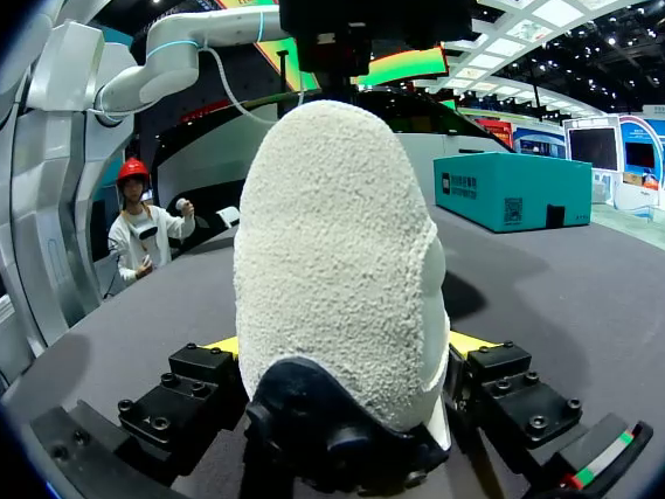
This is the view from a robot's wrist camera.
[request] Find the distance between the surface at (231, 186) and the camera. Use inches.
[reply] 99.6 in
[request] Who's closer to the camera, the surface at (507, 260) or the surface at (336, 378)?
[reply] The surface at (336, 378)
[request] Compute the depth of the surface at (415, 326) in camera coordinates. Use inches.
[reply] 2.1 in
